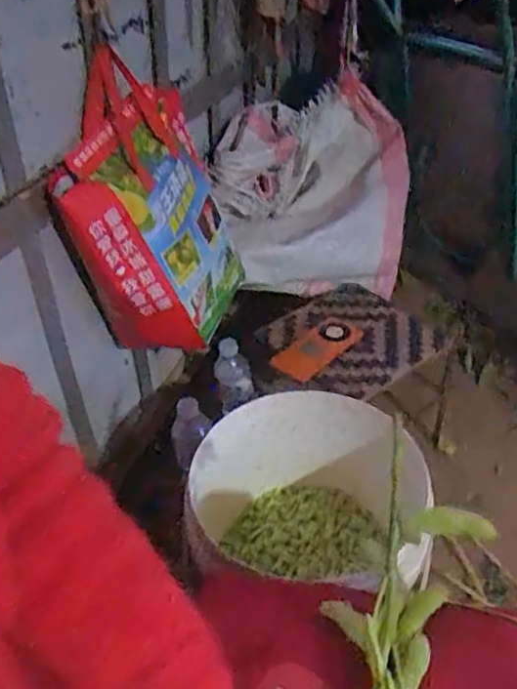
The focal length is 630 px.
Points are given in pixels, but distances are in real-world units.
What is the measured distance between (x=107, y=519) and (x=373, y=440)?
461 mm

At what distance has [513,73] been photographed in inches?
29.50

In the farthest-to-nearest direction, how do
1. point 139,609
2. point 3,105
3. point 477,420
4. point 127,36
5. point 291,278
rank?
1. point 477,420
2. point 291,278
3. point 127,36
4. point 3,105
5. point 139,609

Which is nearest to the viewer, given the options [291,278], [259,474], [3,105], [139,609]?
[139,609]

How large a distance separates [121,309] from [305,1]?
0.661 metres

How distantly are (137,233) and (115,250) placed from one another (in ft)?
0.114

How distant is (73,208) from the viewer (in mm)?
723

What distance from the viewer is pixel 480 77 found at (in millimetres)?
849

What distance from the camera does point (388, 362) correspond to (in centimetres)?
96.4

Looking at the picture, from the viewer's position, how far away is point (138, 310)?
2.744ft

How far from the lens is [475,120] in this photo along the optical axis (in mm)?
946

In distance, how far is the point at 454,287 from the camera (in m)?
1.289

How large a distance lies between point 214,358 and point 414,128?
555 millimetres

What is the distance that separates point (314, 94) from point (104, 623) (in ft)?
3.302

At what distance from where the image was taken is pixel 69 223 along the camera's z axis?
73.4 cm

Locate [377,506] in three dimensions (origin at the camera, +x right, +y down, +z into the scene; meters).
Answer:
(0.156, 0.211, 0.824)

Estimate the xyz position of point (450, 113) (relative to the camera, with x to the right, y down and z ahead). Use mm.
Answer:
(306, -369, 987)

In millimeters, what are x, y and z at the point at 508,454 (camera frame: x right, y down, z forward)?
(452, 198, 1133)

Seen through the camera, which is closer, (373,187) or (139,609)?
(139,609)

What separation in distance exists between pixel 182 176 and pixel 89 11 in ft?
0.732

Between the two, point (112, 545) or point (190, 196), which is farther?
point (190, 196)

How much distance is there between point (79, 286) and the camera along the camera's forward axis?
834 mm

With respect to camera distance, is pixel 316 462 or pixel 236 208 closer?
pixel 316 462
